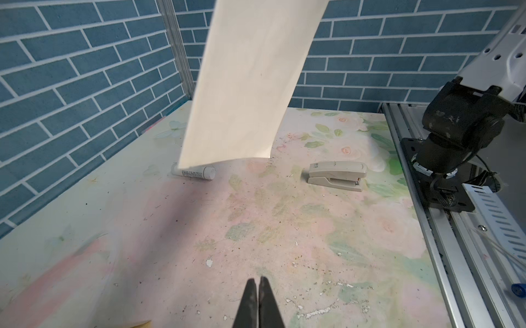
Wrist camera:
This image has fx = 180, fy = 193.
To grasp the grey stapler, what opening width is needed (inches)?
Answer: 1.9
